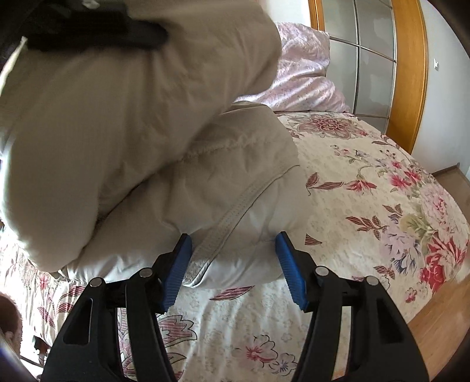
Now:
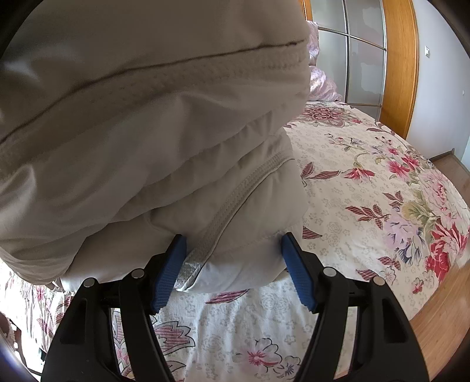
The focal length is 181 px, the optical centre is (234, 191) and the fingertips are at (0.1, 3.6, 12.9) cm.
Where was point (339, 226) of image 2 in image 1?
[338, 235]
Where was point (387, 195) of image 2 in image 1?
[387, 208]
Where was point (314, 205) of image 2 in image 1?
[317, 214]
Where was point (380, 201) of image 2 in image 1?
[379, 213]
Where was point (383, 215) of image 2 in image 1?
[382, 227]
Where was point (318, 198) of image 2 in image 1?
[321, 207]
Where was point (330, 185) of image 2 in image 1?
[333, 195]
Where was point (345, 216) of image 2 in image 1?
[344, 225]
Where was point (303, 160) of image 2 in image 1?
[308, 170]
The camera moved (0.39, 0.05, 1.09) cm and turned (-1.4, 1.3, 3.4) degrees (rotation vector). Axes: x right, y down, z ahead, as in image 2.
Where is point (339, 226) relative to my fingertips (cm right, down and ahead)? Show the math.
Same point in image 1: (338, 235)
Lens distortion: too large to triangulate
Estimated depth: about 14.7 cm
Right of the camera: about 9.8 cm
Down from the camera: about 3.3 cm
Offset = (right, down, depth) - fingertips = (9.8, 3.3, 14.7) - (0.1, 3.6, 12.9) = (9.7, -0.3, 1.8) cm
Between the fingers? no
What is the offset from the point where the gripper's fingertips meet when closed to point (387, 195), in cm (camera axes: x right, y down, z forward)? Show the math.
Same point in image 1: (387, 208)
Lens distortion: too large to triangulate
Estimated depth: about 16.1 cm
Right of the camera: about 18.6 cm
Down from the camera: about 0.5 cm
Offset = (right, down, depth) - fingertips = (18.6, 0.5, 16.1) - (0.1, 3.6, 12.9) = (18.5, -3.1, 3.2) cm
Between the fingers? no
